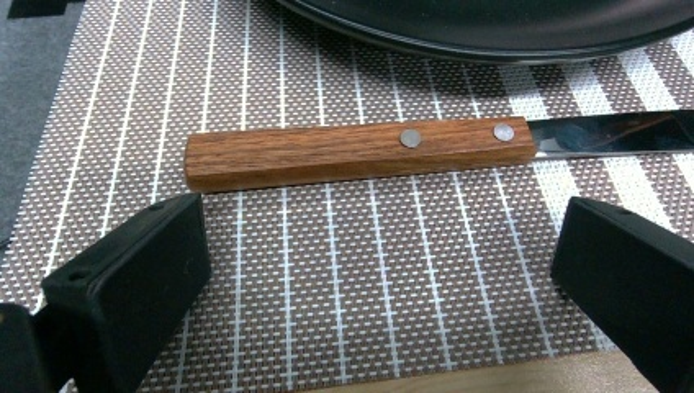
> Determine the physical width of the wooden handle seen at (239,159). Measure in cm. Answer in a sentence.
Measured across, the wooden handle seen at (239,159) comes to 1.4 cm.
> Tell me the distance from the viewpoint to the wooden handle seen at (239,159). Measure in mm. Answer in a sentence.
In camera coordinates, the wooden handle seen at (239,159) has a depth of 95 mm.
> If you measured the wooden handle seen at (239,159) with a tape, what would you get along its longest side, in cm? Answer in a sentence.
The length of the wooden handle seen at (239,159) is about 9.6 cm.
